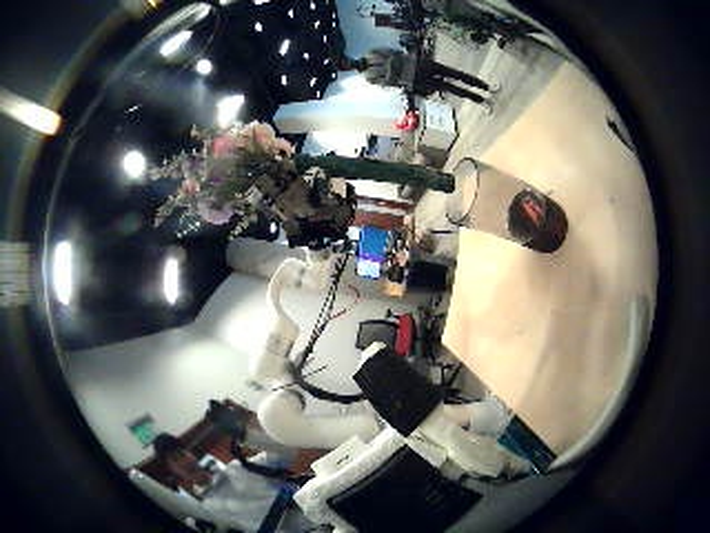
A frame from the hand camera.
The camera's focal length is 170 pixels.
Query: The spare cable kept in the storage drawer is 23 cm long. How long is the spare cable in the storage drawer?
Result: 23 cm
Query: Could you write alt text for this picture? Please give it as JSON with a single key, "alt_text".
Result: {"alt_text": "Sideways fisheye view of a room with a white robot arm, a pale tabletop, a bunch of pink flowers and a person standing in the background."}
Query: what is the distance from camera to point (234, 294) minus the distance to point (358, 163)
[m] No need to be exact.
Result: 2.2 metres
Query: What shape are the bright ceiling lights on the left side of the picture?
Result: Some are long, narrow strips and others are small and round.
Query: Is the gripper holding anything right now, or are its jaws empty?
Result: Nothing that can be seen
